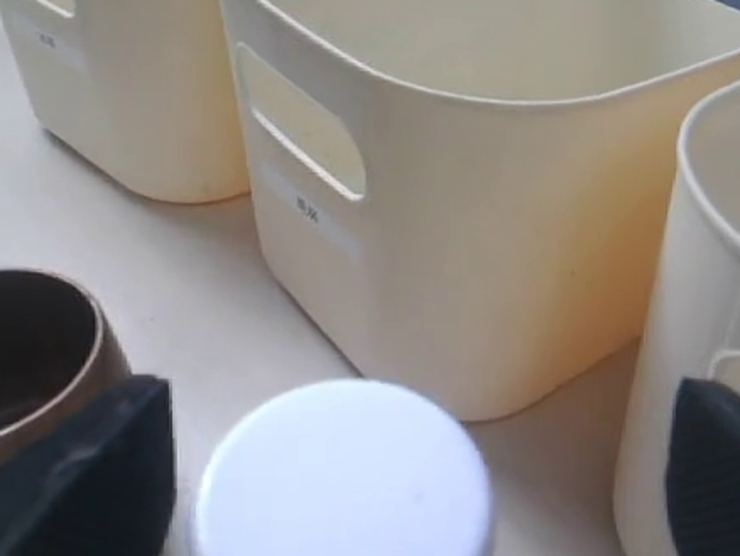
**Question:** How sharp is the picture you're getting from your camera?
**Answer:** Somewhat soft and blurry

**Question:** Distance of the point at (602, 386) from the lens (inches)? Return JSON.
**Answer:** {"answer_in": 12.4}

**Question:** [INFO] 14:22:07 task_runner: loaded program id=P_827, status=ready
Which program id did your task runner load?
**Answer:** The task runner loaded program id P_827.

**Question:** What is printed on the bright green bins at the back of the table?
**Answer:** The bins are cream-coloured, not bright green, and their small labels are too blurry to read.

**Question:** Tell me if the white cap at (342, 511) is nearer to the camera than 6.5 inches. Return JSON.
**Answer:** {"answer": true}

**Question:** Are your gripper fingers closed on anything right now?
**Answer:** No, the dark fingers at the left and right edges are apart and don't appear to be gripping anything.

